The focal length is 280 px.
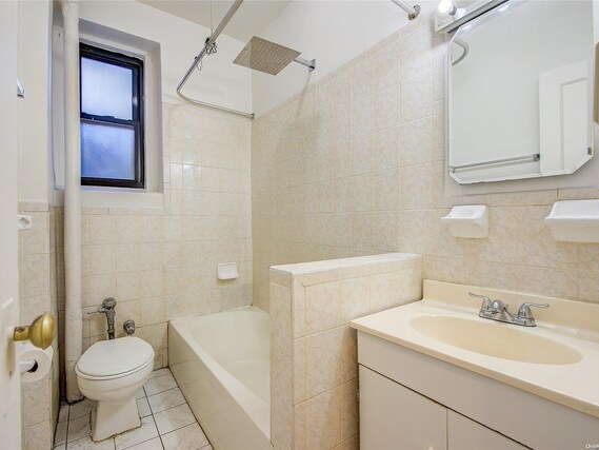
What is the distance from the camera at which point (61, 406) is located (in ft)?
5.89

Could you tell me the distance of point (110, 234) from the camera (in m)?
2.02

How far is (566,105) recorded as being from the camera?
102 centimetres

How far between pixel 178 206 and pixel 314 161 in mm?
1174

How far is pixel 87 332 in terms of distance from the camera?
1.95 m

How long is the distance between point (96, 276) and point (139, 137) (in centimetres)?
116

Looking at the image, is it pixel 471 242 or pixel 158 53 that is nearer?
pixel 471 242

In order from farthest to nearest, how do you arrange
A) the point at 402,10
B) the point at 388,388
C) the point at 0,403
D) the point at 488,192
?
the point at 402,10 → the point at 488,192 → the point at 388,388 → the point at 0,403

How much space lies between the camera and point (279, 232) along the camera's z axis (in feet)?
7.70

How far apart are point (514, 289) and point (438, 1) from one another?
130 cm

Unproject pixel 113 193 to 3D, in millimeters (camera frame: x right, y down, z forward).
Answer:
(-1405, -238, 2073)

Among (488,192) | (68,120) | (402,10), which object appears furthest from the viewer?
(68,120)

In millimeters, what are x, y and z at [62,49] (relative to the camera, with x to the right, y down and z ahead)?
(-1687, -1250, 1942)

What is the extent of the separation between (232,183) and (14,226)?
7.34ft

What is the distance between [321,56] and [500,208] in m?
1.47

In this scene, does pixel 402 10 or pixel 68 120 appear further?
pixel 68 120

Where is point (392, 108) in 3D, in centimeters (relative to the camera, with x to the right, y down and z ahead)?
(48, -61, 152)

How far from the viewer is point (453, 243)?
132 cm

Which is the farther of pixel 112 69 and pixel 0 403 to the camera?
pixel 112 69

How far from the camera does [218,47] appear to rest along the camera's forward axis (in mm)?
2476

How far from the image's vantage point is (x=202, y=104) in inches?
92.6

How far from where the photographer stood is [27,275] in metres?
1.35

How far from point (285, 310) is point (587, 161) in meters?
1.10
